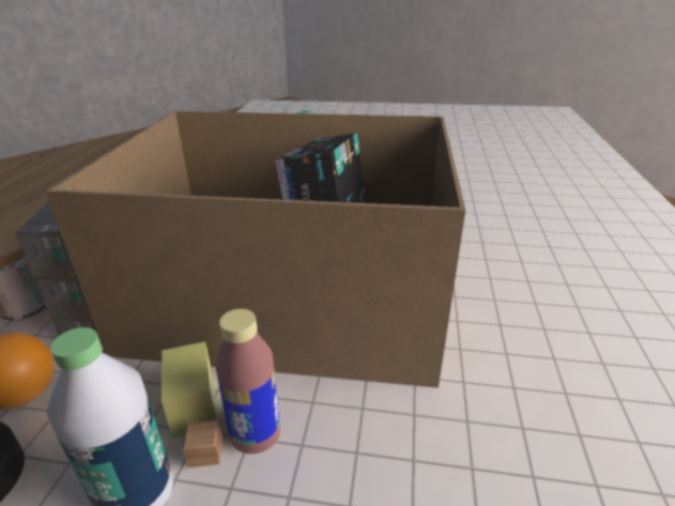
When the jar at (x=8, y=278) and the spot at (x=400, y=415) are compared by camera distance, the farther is the jar at (x=8, y=278).
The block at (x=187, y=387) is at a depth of 17.7 inches.
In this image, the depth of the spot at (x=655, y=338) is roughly 23.3 inches.
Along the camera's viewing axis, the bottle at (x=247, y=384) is 15.8 inches out.
